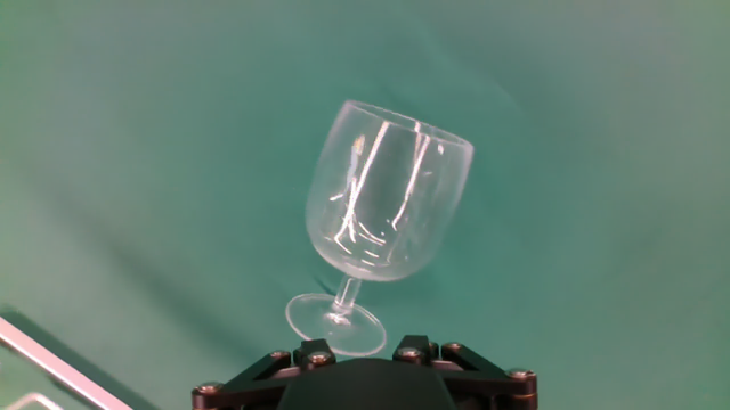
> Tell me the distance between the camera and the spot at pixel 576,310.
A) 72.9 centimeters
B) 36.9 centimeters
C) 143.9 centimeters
B
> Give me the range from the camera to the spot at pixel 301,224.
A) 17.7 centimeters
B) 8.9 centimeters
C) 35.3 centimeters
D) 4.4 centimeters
C
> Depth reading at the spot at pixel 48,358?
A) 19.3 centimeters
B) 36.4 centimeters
B
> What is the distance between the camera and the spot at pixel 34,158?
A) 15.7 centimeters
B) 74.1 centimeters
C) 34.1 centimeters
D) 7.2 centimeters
C
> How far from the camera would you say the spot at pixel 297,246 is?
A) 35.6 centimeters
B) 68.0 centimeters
A
